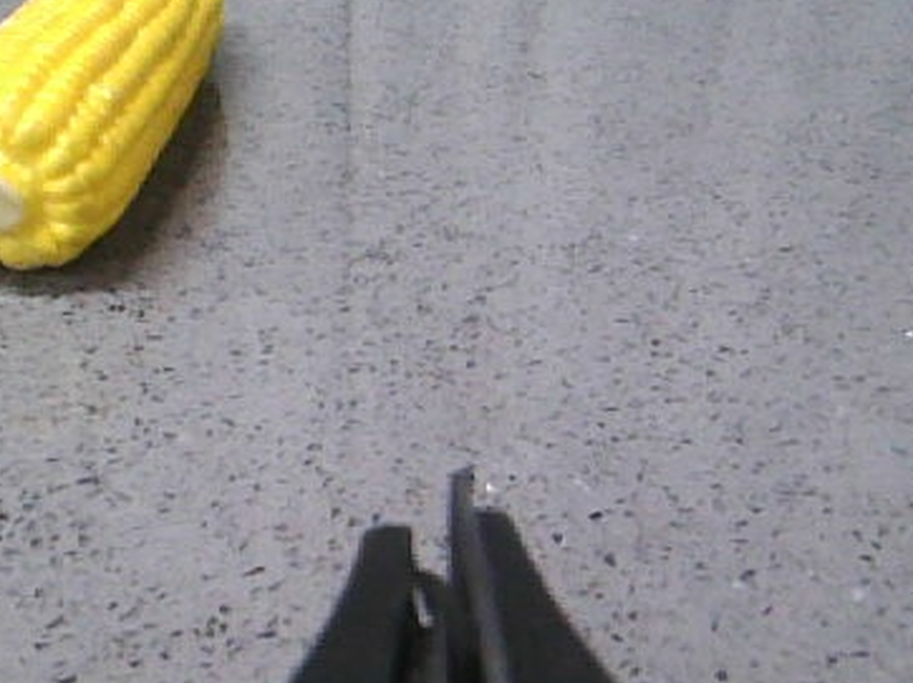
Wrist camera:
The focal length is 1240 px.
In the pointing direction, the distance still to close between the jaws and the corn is 163mm.
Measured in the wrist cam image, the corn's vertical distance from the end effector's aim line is 4mm up.
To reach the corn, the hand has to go left.
